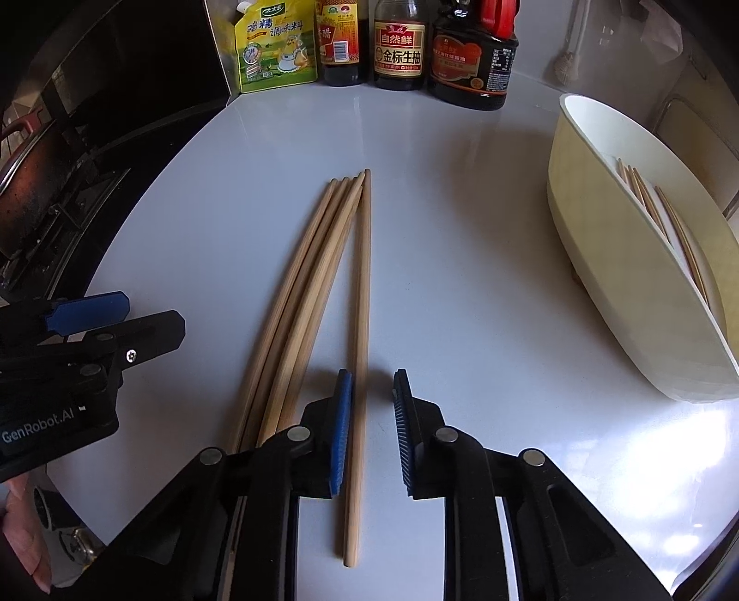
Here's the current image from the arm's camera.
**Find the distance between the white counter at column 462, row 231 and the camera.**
I'd estimate 16.9 centimeters.

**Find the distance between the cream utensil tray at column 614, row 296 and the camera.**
I'd estimate 11.1 centimeters.

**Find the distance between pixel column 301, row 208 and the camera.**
I'd estimate 17.9 centimeters.

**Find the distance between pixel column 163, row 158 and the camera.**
I'd estimate 23.9 centimeters.

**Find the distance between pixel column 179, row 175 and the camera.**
I'd estimate 21.4 centimeters.

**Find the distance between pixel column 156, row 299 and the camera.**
I'd estimate 15.3 centimeters.

